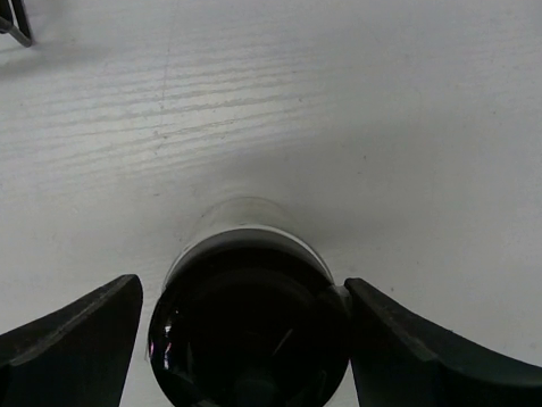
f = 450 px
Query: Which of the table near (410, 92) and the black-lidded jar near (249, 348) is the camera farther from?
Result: the table
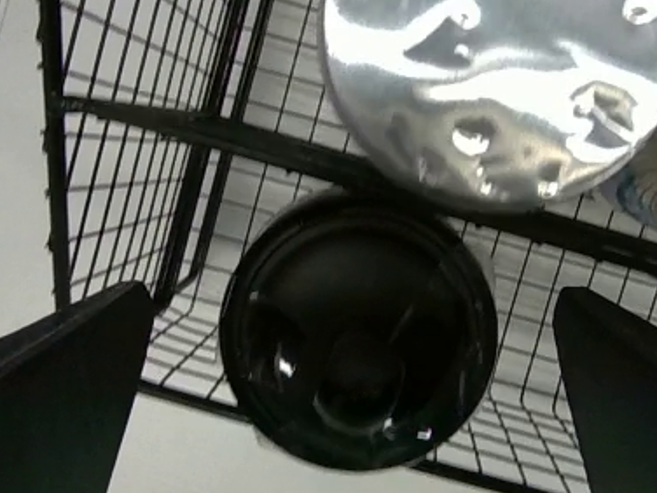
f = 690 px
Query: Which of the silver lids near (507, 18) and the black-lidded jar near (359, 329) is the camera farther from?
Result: the black-lidded jar
